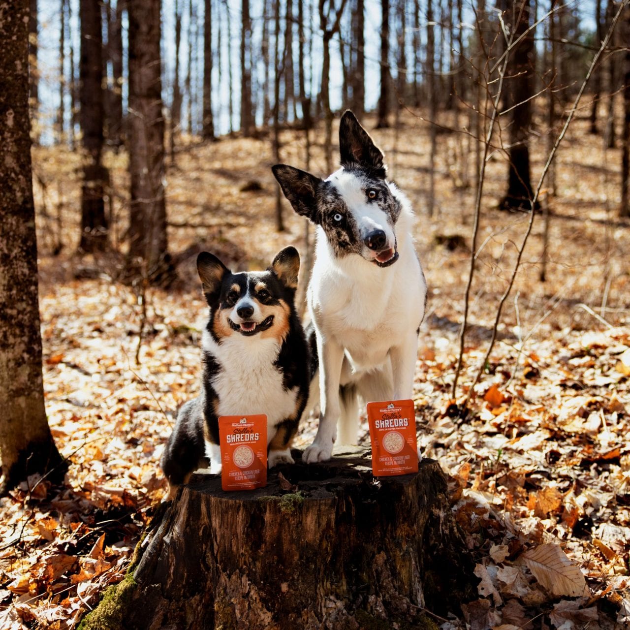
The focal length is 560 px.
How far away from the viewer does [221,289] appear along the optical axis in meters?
3.60

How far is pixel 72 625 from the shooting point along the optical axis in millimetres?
2896

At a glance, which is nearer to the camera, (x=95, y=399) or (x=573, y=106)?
(x=573, y=106)

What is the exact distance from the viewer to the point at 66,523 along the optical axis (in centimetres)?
379

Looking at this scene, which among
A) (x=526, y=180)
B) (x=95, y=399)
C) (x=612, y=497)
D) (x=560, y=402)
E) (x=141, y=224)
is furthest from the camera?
(x=526, y=180)

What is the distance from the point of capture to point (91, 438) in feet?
17.3

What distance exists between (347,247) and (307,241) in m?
5.15

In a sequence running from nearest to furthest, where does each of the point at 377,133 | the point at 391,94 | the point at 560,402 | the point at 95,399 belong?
the point at 560,402, the point at 95,399, the point at 377,133, the point at 391,94

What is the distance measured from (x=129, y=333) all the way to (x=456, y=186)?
14666mm

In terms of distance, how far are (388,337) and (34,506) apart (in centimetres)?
276

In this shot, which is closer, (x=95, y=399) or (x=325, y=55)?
(x=95, y=399)

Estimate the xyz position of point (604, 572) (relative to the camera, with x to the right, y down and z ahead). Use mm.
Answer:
(1657, 1474, 3223)

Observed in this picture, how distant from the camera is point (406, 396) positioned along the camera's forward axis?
3711mm

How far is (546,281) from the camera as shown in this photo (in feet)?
36.4

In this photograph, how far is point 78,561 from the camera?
339cm

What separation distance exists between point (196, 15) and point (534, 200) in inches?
1383

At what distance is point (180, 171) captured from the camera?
80.8 ft

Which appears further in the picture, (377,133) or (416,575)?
(377,133)

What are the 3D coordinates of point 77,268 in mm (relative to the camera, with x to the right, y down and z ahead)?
(-5632, -1103, 13359)

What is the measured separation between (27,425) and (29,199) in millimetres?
1666

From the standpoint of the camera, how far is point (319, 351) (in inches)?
149

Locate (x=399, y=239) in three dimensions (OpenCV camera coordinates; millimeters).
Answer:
(541, -481, 3590)

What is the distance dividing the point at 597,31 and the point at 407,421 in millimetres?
23281
